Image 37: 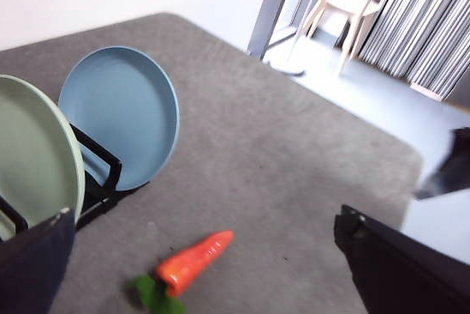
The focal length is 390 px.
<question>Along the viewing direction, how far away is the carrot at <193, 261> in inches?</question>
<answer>Looks like 19.2 in.</answer>
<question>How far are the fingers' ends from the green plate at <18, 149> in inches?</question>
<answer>Approximately 16.1 in.</answer>
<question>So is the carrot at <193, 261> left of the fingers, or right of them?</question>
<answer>For the carrot at <193, 261>, it's left.</answer>
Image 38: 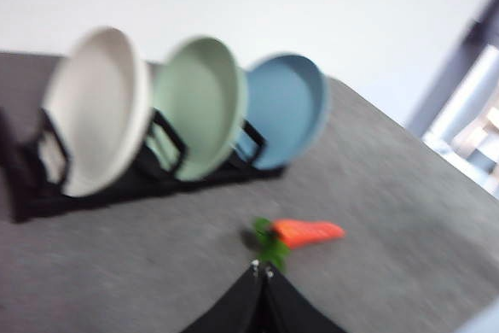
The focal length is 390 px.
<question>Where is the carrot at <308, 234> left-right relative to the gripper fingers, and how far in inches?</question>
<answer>Estimate: 2.5 in to the right.</answer>
